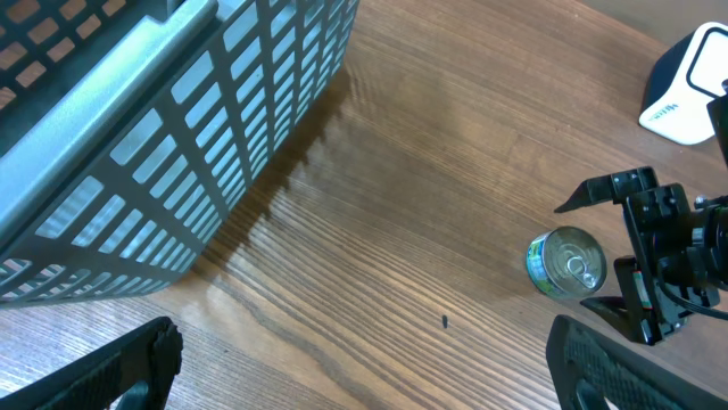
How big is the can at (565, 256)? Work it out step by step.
Real size: about 7.1 cm
Endpoints: (565, 227), (565, 297)
Apparent size = 297 - 227 = 70 px
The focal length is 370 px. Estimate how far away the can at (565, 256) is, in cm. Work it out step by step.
Depth = focal length * real size / apparent size = 370 * 7.1 / 70 = 37.5 cm
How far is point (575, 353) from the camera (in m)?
0.083
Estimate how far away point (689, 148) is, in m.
0.502
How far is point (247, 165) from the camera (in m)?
0.308
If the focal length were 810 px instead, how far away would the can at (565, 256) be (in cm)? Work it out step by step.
Depth = focal length * real size / apparent size = 810 * 7.1 / 70 = 82.2 cm
